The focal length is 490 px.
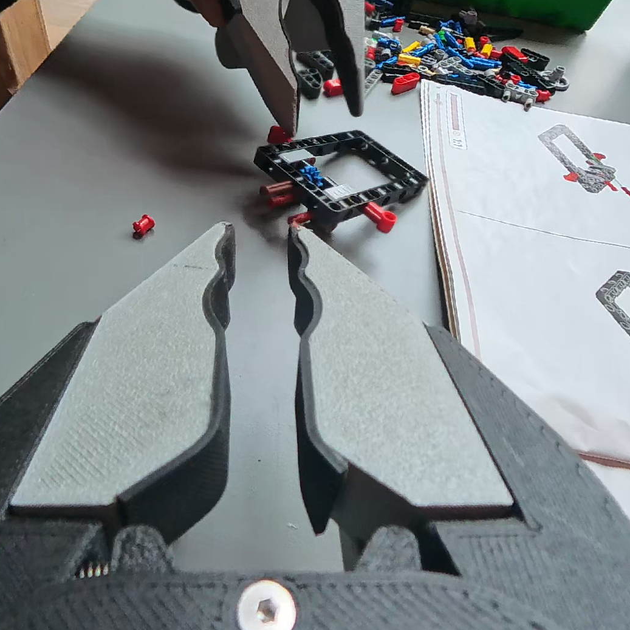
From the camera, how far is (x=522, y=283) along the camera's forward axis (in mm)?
247

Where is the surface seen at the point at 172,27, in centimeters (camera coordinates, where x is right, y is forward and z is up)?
(-10.8, 34.2, 21.7)

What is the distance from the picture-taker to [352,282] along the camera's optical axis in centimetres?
11.0

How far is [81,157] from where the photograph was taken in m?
0.246

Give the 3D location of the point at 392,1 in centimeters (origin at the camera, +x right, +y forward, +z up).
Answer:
(6.4, 40.6, 26.9)

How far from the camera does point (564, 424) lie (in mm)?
198

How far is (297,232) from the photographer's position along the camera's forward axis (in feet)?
0.417

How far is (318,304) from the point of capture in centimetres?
10.2

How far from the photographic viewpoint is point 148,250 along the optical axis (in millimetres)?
219

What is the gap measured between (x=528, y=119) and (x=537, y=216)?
106 millimetres

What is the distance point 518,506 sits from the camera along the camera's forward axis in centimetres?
7.0

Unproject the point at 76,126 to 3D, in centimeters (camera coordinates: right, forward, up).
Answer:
(-13.7, 25.9, 10.9)

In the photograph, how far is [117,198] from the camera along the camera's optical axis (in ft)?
0.767
